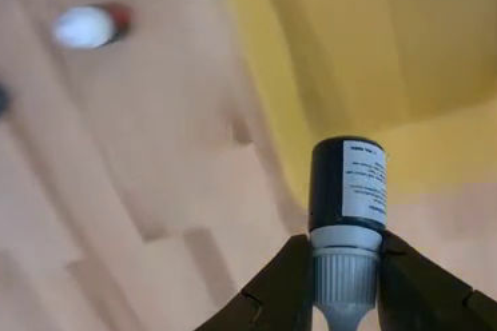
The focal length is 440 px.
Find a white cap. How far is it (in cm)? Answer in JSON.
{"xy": [86, 28], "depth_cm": 18.5}
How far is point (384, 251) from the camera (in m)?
0.10
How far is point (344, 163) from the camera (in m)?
0.10
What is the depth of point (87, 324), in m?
0.30
